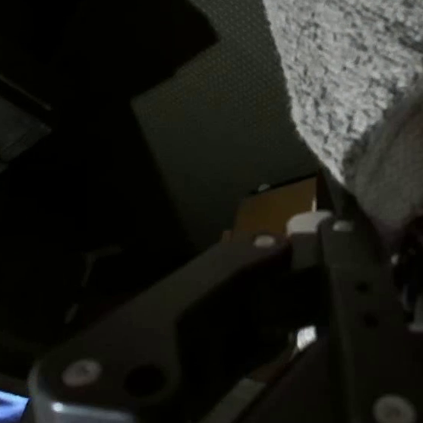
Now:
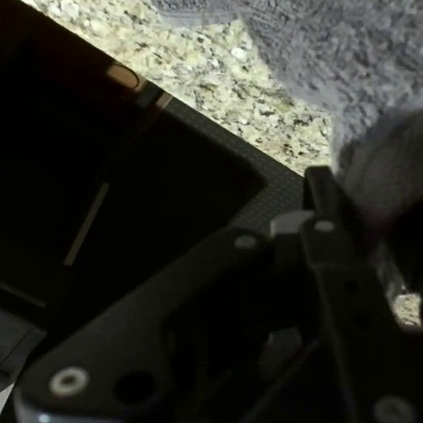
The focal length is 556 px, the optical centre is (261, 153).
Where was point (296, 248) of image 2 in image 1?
on the gripper
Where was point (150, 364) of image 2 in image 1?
on the gripper
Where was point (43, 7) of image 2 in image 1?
out of view
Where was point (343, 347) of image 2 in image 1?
on the gripper
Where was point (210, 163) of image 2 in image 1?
[170, 13]
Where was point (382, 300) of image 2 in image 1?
on the gripper
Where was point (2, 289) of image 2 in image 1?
[17, 89]
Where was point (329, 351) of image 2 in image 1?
on the gripper
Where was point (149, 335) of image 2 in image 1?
on the gripper
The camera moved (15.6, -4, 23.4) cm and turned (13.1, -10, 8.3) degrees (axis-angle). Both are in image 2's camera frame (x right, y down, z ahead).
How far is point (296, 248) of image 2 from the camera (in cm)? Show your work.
Match in image 1: it moves with the camera, so can't triangulate
Depth ≈ 12.4 cm
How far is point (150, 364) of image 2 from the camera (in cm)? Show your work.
Match in image 1: it moves with the camera, so can't triangulate
Depth ≈ 8.6 cm
